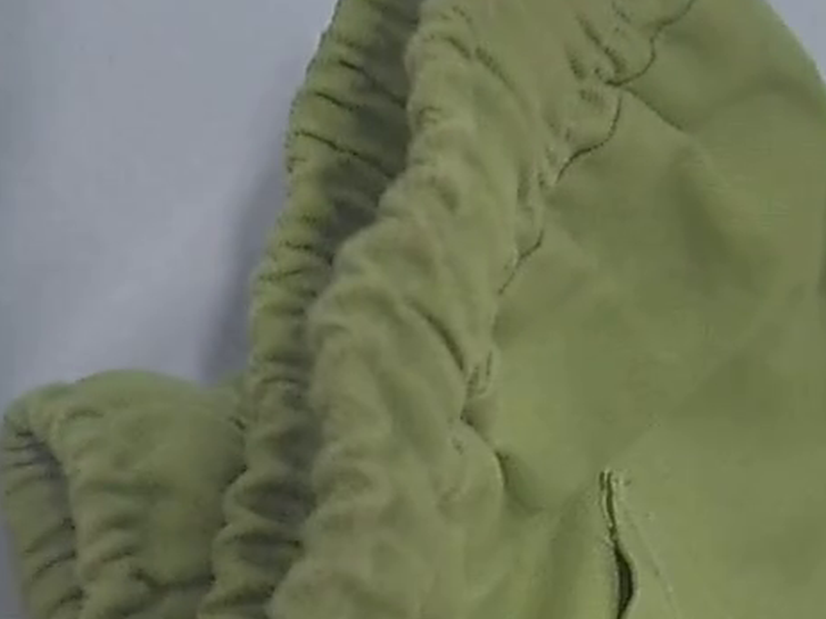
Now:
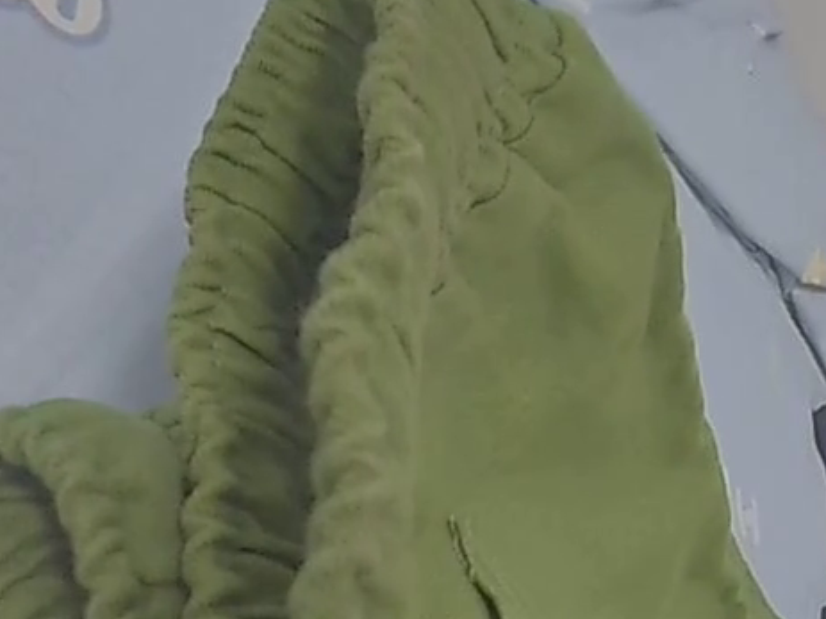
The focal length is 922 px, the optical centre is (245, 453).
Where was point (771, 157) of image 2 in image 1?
out of view
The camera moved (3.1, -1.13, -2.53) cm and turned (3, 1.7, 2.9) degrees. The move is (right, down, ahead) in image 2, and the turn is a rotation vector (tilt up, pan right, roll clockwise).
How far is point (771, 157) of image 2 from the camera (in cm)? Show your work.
Match in image 1: out of view, so can't triangulate
Depth by eye ≈ 58.7 cm
